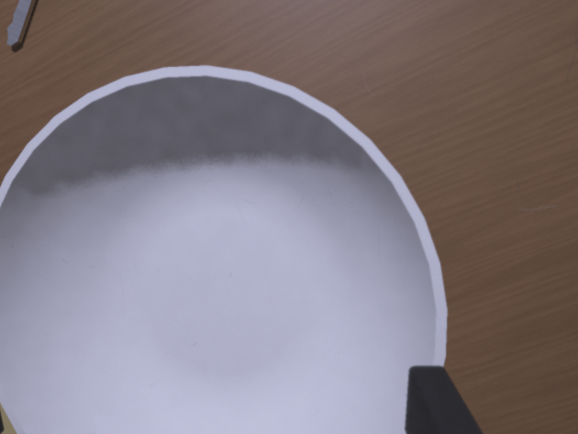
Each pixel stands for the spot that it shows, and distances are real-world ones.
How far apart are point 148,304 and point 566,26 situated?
0.602 feet

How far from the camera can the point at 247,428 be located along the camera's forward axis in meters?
0.16

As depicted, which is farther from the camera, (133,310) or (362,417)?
(133,310)

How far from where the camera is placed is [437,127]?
148mm

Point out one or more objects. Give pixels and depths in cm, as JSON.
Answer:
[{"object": "bowl", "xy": [210, 268], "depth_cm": 16.2}]

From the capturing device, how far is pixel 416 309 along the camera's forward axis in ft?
0.41

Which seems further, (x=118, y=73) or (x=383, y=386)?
(x=118, y=73)

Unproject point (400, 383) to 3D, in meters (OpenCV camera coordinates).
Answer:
(0.035, 0.053, 0.130)

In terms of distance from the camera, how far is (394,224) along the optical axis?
0.13 m

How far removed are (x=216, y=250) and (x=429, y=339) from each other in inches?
3.29

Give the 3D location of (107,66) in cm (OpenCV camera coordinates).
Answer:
(-7.3, -6.1, 16.7)

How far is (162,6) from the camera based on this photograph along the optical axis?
0.530 feet

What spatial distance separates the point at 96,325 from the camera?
0.540 feet

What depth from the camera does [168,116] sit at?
14.0cm

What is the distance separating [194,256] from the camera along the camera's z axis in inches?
6.39

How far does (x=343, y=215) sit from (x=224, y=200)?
1.86 inches

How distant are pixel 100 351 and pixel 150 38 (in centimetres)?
12.6
